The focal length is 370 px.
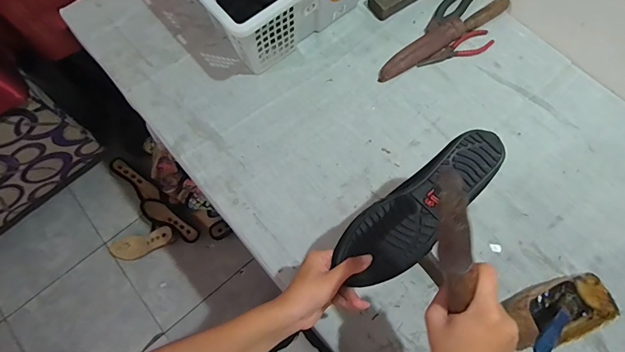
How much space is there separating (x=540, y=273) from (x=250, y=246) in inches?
18.23

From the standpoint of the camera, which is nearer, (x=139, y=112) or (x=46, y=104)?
(x=139, y=112)

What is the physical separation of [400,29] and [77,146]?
1053 mm

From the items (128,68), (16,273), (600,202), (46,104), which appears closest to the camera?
(600,202)

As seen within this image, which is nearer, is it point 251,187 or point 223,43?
point 251,187

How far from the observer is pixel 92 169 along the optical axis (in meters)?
1.435

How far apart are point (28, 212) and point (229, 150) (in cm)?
113.0

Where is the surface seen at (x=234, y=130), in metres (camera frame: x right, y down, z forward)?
(-0.141, -0.083, 0.677)

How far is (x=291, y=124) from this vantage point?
0.680m

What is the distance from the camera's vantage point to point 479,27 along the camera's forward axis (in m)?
0.745

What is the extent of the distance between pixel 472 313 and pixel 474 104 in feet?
1.520

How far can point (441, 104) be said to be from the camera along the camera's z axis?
68.9 cm

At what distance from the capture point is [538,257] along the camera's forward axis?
59.9 centimetres

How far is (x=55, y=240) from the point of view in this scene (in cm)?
133.5

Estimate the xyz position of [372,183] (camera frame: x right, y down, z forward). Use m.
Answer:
(0.104, 0.012, 0.641)

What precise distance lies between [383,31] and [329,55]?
123 millimetres

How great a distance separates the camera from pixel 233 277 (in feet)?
4.320

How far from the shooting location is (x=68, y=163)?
1223mm

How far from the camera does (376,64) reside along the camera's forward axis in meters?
0.723

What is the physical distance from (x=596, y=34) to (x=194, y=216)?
1.186m

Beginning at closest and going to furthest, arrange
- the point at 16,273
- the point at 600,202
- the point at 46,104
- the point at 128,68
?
the point at 600,202
the point at 128,68
the point at 46,104
the point at 16,273

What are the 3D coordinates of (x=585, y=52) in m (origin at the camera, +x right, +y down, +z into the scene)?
(0.496, -0.225, 0.677)

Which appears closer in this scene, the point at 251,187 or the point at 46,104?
the point at 251,187
